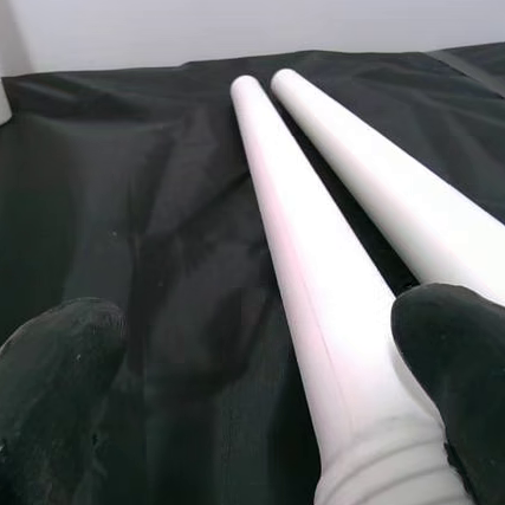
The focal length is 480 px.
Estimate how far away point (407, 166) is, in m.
0.21
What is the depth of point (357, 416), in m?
0.10
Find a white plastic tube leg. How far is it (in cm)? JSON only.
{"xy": [450, 241], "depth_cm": 16.7}
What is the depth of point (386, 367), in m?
0.11
